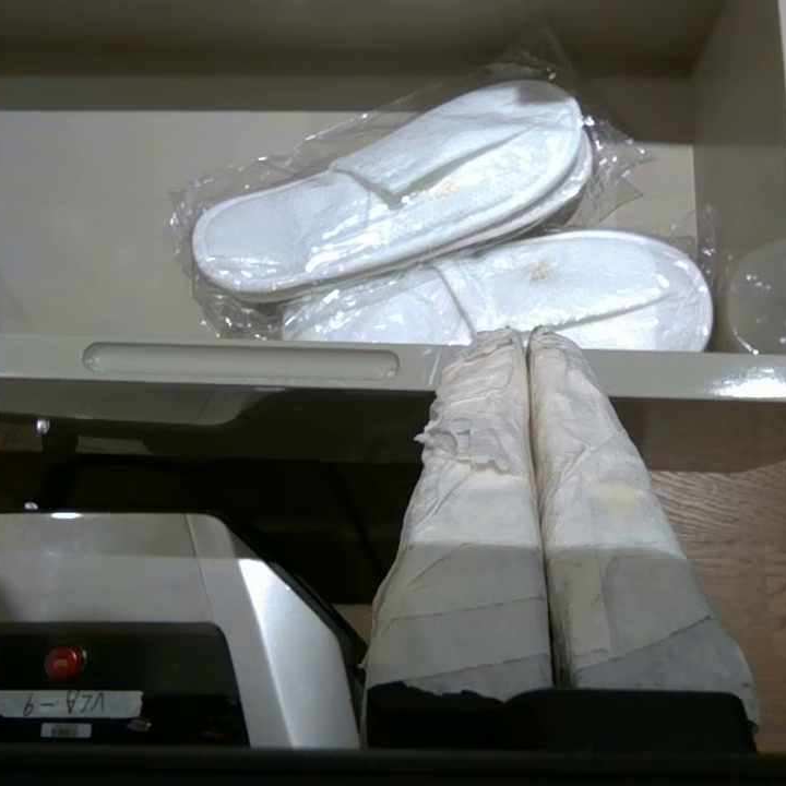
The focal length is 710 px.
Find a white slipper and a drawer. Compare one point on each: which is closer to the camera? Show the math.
White slipper: at (456, 176), depth ≈ 45.7 cm
Drawer: at (45, 110), depth ≈ 52.5 cm
Compare the depths: 45.7 < 52.5
Closer: white slipper
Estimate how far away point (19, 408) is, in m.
0.309
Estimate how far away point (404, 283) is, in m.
0.455
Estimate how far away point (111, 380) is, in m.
0.265
